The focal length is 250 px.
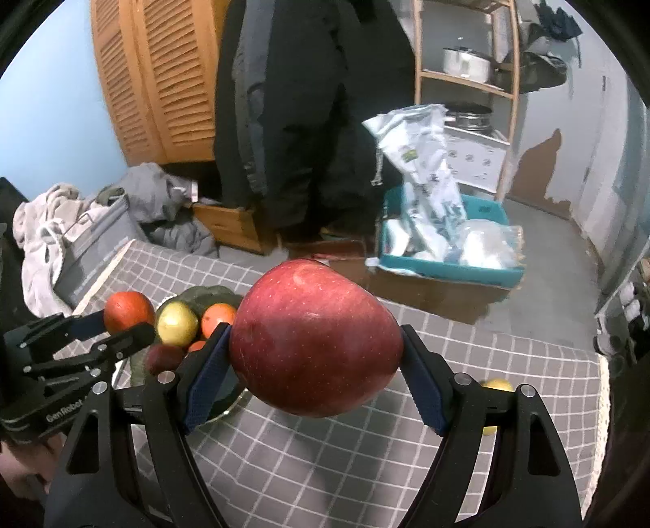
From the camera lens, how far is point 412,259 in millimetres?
477

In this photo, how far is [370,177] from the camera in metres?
0.560

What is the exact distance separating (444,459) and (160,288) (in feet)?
1.838

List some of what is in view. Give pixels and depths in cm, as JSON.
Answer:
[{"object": "red fruit", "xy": [163, 360], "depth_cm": 29.7}, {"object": "red apple", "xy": [317, 341], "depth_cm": 8.2}]

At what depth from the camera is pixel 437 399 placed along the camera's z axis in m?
0.064

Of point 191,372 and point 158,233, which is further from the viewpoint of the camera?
point 158,233

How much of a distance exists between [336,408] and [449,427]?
0.046 m

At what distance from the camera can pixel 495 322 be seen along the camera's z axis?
2.323 ft

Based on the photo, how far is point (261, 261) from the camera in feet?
3.301

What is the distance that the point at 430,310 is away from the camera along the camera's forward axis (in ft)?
1.884

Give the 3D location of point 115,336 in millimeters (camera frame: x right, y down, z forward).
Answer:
(-130, 48, 119)

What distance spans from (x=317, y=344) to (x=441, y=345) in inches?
12.65

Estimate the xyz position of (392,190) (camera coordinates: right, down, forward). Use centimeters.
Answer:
(20.5, -18.9, 61.7)

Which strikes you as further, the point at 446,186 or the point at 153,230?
the point at 153,230

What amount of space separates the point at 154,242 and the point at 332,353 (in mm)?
981

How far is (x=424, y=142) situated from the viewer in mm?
482

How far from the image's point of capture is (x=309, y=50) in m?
0.382

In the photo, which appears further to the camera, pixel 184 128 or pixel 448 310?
pixel 184 128
